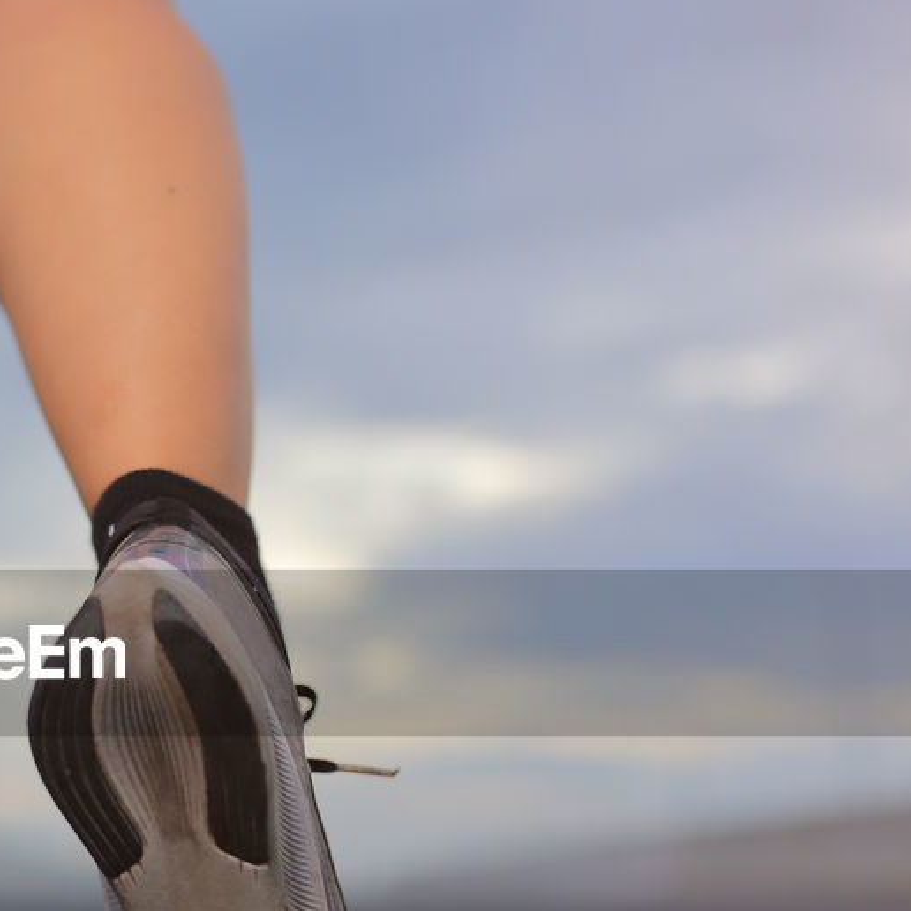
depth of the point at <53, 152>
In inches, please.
About 37.1 inches.
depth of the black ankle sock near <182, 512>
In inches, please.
About 34.8 inches.
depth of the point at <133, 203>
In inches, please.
About 36.6 inches.
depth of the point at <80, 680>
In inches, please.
About 32.4 inches.
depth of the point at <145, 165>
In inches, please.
About 36.9 inches.
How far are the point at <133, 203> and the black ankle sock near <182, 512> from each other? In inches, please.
About 5.4 inches.
